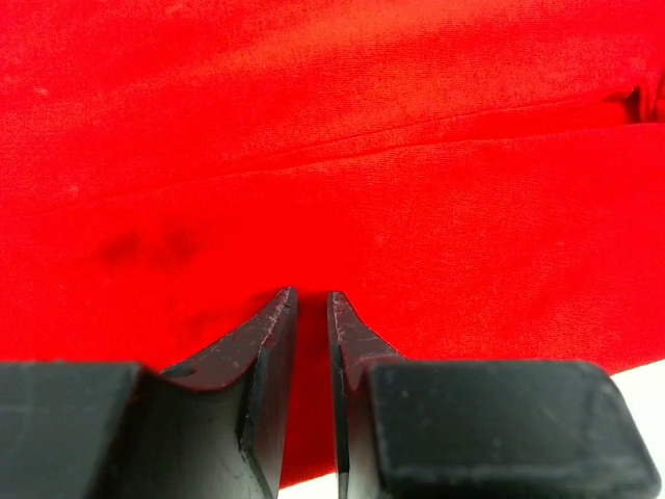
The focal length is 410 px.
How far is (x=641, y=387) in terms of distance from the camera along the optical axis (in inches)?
6.68

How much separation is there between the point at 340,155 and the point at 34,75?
0.110 m

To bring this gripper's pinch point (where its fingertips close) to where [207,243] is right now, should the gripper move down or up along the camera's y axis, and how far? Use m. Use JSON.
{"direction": "up", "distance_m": 0.020}

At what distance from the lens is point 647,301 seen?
0.153 m

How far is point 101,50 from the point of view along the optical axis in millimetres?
140

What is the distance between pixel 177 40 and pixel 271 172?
0.056 metres

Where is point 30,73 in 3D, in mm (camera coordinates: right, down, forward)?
(-102, -62, 139)

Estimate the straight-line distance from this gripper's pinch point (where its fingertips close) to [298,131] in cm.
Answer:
6.2

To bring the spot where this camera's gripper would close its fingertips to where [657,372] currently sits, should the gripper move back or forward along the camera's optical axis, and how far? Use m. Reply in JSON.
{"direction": "forward", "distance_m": 0.020}

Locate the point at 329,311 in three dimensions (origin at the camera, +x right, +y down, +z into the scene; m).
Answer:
(0.002, 0.019, 0.132)

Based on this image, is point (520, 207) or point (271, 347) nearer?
point (271, 347)

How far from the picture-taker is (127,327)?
0.449 feet

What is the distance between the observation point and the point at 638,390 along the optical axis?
6.67 inches

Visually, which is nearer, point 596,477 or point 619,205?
point 596,477

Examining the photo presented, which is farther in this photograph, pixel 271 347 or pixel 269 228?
pixel 269 228

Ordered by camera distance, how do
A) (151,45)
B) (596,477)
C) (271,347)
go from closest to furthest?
(596,477) → (271,347) → (151,45)

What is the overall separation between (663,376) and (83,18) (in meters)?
0.263

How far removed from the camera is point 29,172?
139 mm

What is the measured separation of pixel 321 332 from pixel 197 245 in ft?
0.174

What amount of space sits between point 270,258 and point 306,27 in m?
0.084

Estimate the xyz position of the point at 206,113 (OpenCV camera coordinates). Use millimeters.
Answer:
(-43, -50, 146)

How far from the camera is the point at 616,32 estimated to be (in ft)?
0.526

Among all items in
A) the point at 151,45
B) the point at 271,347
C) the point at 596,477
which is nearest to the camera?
the point at 596,477

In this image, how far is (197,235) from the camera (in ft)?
0.470

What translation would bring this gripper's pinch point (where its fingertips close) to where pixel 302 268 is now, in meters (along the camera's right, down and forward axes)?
(-0.002, -0.011, -0.005)

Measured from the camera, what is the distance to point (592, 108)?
0.539 ft

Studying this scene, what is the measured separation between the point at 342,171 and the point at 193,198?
5.4cm
